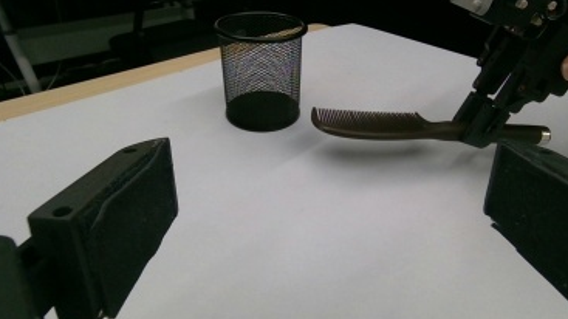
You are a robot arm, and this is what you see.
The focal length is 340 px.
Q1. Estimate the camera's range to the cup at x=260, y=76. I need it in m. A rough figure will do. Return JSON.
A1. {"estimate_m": 0.32}

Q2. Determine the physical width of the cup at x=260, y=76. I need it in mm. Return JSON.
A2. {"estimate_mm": 74}

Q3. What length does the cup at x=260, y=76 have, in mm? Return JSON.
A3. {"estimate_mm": 127}

